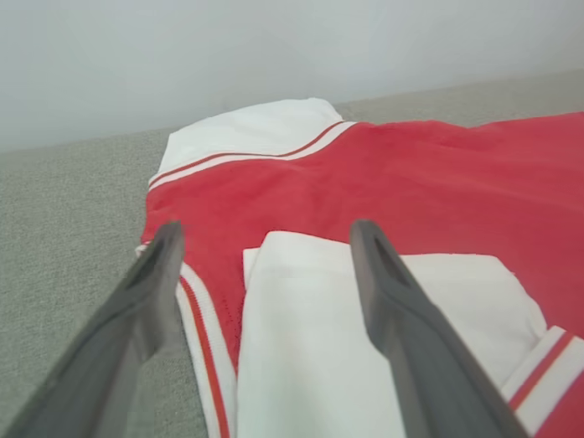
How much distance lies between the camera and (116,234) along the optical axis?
0.722 ft

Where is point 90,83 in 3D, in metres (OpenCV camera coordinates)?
(-0.208, -0.141, 0.406)

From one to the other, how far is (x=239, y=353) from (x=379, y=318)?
103 mm

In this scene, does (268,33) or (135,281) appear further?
(268,33)

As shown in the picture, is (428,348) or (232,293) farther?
(232,293)

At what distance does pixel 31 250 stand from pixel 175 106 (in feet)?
0.95

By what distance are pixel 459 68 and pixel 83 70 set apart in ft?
1.56

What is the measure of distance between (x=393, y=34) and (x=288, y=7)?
143 mm

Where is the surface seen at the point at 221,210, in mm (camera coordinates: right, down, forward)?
(-42, -5, 242)

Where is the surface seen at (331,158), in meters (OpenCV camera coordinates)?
(0.028, -0.043, 0.293)

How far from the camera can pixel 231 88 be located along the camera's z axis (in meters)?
0.47

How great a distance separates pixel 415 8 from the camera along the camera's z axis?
491mm

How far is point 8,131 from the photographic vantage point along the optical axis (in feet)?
1.32

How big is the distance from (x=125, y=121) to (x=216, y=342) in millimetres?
349

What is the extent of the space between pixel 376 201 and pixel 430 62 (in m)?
0.37

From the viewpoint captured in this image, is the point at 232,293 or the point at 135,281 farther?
the point at 232,293

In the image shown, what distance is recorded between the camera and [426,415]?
68 mm

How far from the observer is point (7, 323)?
0.569 ft

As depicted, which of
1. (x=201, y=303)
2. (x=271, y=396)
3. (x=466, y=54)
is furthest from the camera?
(x=466, y=54)

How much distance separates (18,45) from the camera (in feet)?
1.18

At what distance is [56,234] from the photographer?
0.709 ft

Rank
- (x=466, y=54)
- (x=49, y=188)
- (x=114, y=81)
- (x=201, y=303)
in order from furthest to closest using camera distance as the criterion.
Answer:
(x=466, y=54) → (x=114, y=81) → (x=49, y=188) → (x=201, y=303)

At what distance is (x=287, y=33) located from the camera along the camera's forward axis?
17.80 inches
